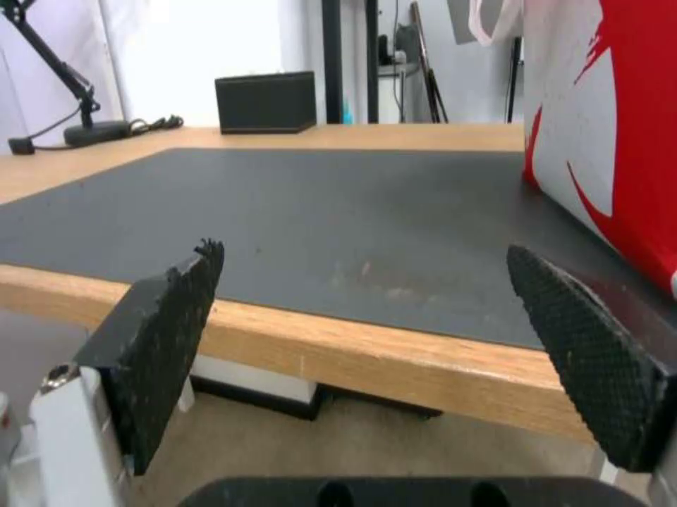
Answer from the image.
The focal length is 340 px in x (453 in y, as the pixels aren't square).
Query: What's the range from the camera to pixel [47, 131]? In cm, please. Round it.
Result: approximately 105 centimetres
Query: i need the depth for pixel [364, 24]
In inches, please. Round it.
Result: approximately 56 inches
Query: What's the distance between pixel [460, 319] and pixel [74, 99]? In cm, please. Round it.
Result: approximately 126 centimetres
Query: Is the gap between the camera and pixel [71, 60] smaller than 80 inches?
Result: yep
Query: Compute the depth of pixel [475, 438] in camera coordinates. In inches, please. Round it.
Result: approximately 43 inches
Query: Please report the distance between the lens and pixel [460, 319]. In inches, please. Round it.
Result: approximately 8 inches
